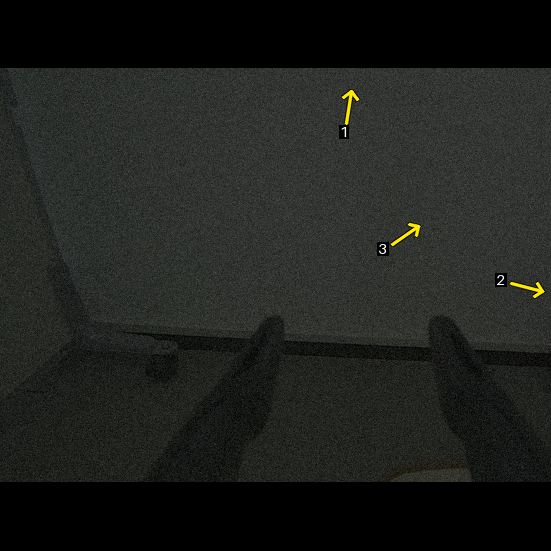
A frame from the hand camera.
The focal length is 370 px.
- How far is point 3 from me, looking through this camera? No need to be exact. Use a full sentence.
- Point 3 appears at a camera distance of 26 in.
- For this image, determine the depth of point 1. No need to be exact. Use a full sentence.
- Point 1 sits 24 in from the camera.
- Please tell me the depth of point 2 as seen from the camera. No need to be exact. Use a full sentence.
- The depth of point 2 is 26 in.
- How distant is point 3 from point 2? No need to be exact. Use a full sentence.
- The distance separating point 2 and point 3 is roughly 12 in.
